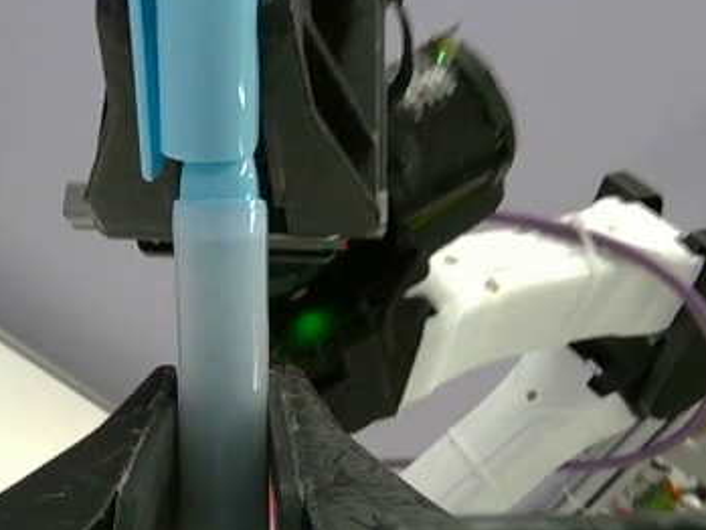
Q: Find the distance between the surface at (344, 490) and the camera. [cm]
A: 8.5 centimeters
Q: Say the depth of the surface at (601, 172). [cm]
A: 74.2 centimeters
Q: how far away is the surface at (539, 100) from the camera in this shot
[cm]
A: 72.2 centimeters
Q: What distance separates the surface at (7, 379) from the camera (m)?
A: 0.667 meters
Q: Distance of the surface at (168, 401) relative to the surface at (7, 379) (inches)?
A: 24.5 inches
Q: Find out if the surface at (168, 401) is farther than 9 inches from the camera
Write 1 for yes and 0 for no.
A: 0
